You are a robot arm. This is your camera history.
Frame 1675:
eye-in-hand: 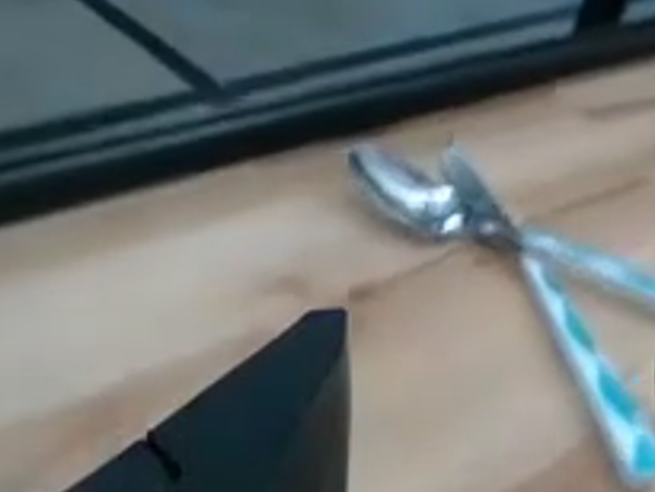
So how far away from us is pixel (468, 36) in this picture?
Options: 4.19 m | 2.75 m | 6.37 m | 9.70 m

2.75 m

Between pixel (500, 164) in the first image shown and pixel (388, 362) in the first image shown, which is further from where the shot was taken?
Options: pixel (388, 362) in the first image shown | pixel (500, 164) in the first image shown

pixel (500, 164) in the first image shown

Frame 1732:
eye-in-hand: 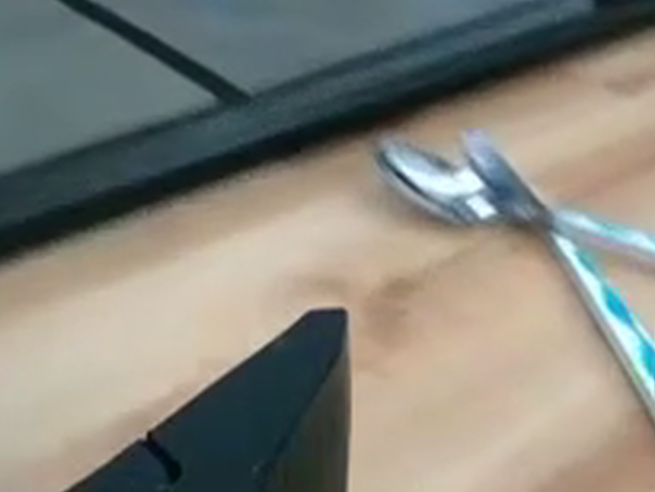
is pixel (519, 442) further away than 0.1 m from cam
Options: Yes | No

Yes

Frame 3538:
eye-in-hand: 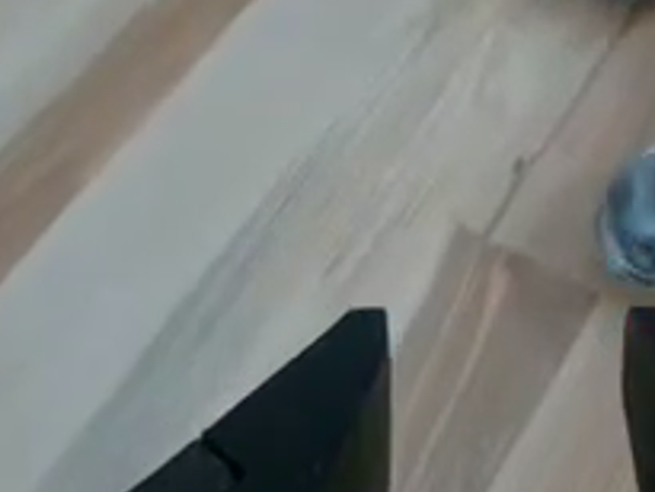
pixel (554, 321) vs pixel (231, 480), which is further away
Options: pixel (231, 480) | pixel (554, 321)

pixel (554, 321)

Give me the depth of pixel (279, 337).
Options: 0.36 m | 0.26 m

0.26 m

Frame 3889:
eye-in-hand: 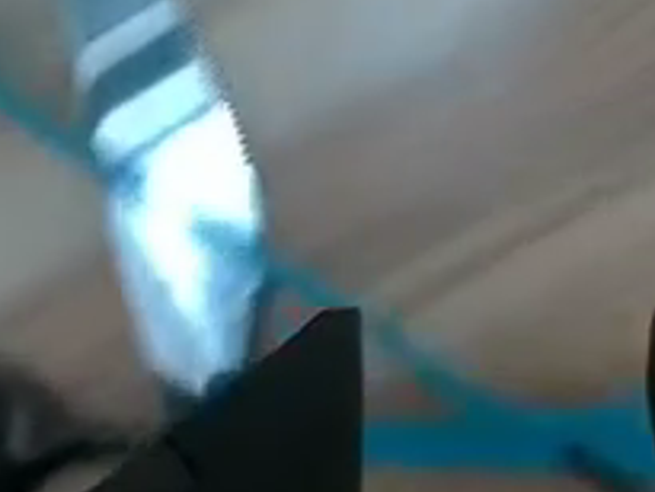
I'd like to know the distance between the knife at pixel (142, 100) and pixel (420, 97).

0.04 m

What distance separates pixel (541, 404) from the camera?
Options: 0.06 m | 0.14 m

0.14 m

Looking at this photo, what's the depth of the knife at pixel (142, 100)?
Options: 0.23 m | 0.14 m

0.14 m

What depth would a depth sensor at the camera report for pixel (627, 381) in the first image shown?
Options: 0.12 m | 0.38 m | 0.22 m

0.38 m

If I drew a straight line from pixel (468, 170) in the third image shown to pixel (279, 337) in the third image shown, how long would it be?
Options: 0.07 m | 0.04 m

0.07 m

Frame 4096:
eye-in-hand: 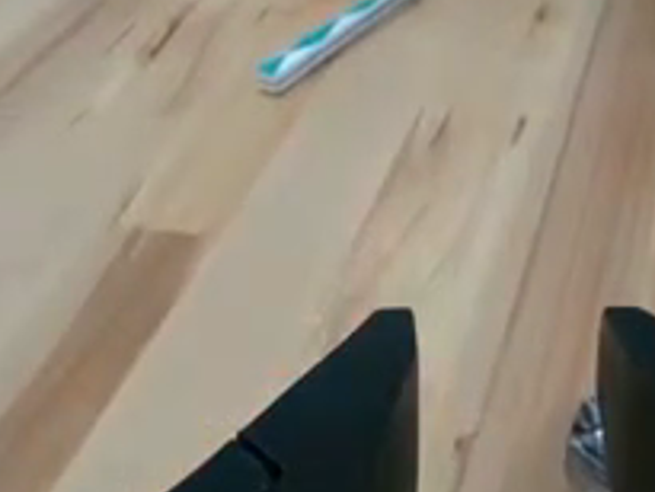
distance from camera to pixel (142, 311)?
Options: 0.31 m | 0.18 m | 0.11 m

0.31 m

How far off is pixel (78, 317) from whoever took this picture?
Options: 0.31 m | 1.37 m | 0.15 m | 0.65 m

0.31 m

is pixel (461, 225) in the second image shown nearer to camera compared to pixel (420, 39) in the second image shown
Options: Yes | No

Yes

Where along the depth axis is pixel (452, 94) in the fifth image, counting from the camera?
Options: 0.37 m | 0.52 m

0.37 m

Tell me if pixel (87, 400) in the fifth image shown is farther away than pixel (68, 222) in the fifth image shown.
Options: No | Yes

No

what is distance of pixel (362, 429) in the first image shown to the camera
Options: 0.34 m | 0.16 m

0.34 m

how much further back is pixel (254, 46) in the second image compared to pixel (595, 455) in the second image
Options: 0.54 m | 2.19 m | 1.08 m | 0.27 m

2.19 m

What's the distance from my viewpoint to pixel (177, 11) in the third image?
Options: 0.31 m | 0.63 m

0.31 m

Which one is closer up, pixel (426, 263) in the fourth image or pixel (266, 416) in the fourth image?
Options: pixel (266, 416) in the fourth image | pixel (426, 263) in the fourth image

pixel (266, 416) in the fourth image

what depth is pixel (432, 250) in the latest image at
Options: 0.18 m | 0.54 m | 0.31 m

0.31 m

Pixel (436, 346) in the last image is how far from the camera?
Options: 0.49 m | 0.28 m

0.28 m

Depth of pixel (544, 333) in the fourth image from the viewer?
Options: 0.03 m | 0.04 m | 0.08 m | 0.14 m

0.14 m

